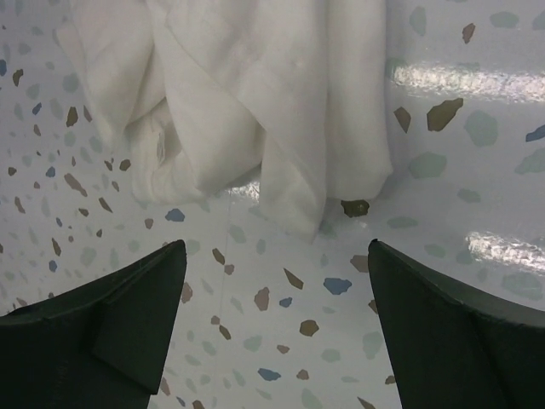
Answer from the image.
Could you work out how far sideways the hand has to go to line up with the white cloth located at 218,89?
29 mm left
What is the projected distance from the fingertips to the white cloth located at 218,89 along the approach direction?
68 mm
